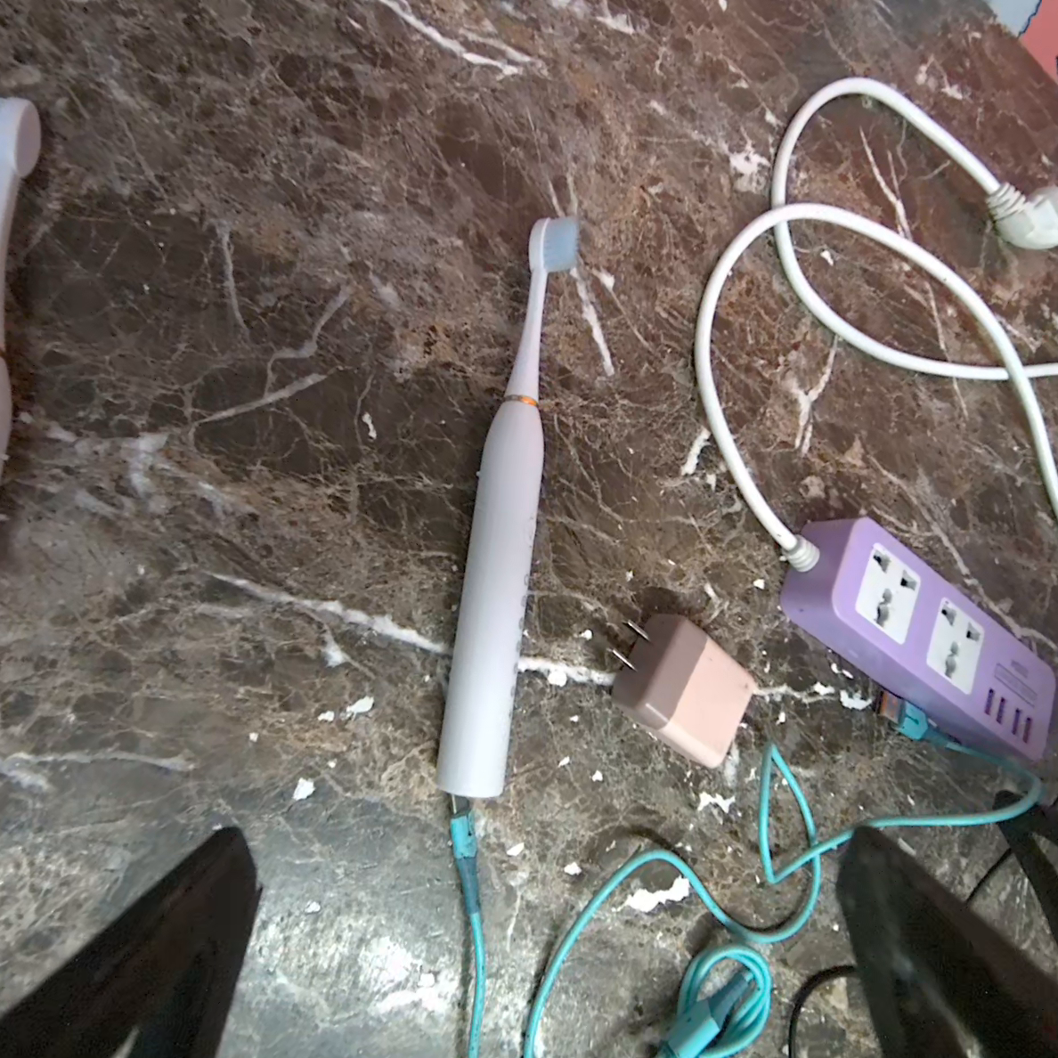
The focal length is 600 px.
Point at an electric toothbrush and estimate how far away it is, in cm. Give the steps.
Position in the image: (507, 502)
Opposite edges: (467, 797), (547, 219)
Size in the image = √((547 − 467)² + (797 − 219)²) = 584 px
Physical size ≈ 20.8 cm
Depth = focal length × physical size ÷ size in the image = 600 × 20.8 ÷ 584 = 21.4 cm
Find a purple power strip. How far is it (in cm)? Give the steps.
Position in the image: (869, 603)
Opposite edges: (888, 690), (960, 592)
Size in the image = √((960 − 888)² + (690 − 592)²) = 122 px
Physical size ≈ 5.7 cm
Depth = focal length × physical size ÷ size in the image = 600 × 5.7 ÷ 122 = 28.0 cm
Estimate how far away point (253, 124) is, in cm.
22.2
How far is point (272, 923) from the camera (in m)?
0.20
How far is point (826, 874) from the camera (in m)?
0.28
